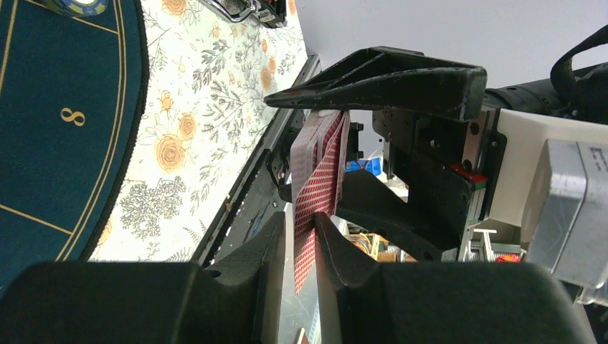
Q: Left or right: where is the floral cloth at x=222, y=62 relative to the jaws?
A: left
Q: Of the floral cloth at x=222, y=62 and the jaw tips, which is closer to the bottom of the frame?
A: the jaw tips
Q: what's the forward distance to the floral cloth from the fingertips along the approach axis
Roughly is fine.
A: approximately 30 centimeters
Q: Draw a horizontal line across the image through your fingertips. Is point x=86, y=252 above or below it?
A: below
